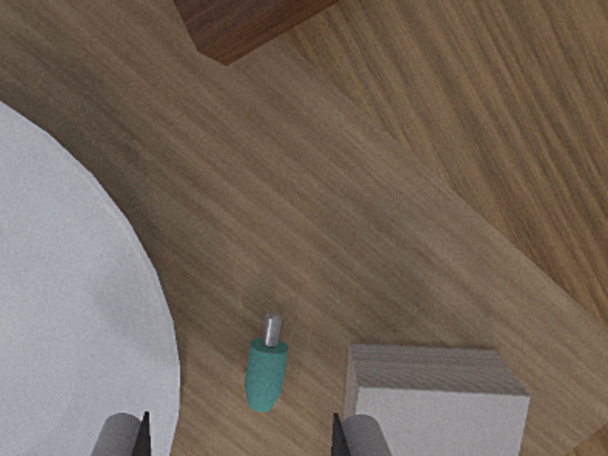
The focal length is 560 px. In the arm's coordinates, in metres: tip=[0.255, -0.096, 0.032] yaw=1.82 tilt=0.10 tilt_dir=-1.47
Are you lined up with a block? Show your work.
Block: at (439, 430)
Spot straight below the gripper: (262, 316)
Gap right in the image ≈ 0.053 m
Gap up in the image ≈ -0.021 m
Image right, in the arm's axes = (cos(yaw), sin(yaw)) = (cos(1.82), sin(1.82)) = (-0.247, 0.969)
Image up, in the arm's axes = (-sin(yaw), cos(yaw)) = (-0.969, -0.247)
Move = gap right × image right + gap up × image up = 0.053 × (-0.247, 0.969) + (-0.021) × (-0.969, -0.247) = (0.007, 0.057) m
Target = tip + move = (0.255, -0.096) + (0.007, 0.057) = (0.262, -0.039) m
Length of the move = √(0.007² + 0.057²) = 0.057 m
Lined up (within 0.02 m)? 0.057 ≥ 0.02, so no
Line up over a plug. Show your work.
Plug: at (265, 365)
Spot straight below the gripper: (262, 316)
Gap right in the image ≈ 0.002 m
Gap up in the image ≈ -0.012 m
Image right, in the arm's axes = (cos(yaw), sin(yaw)) = (cos(1.82), sin(1.82)) = (-0.247, 0.969)
Image up, in the arm's axes = (-sin(yaw), cos(yaw)) = (-0.969, -0.247)
Move = gap right × image right + gap up × image up = 0.002 × (-0.247, 0.969) + (-0.012) × (-0.969, -0.247) = (0.011, 0.005) m
Target = tip + move = (0.255, -0.096) + (0.011, 0.005) = (0.266, -0.091) m
Length of the move = √(0.011² + 0.005²) = 0.012 m
Already lined up (within 0.02 m)? 0.012 < 0.02, so yes
